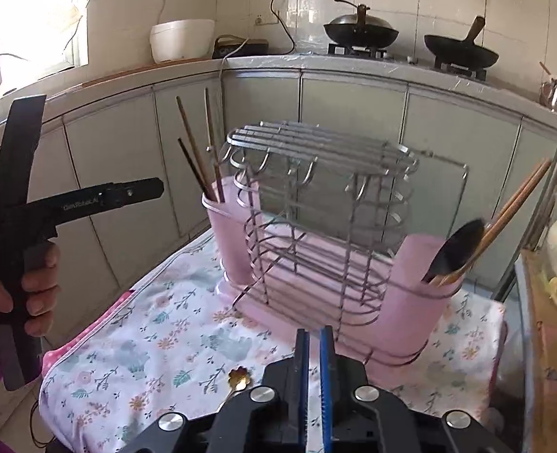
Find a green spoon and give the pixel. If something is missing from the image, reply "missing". missing
Point to the floral cloth. If something is missing from the image, reply "missing". 158,342
Give the depth of the black spoon relative to the camera. (in cm) Roughly is fine. If something is missing from the image, reply "missing". approx. 14 cm
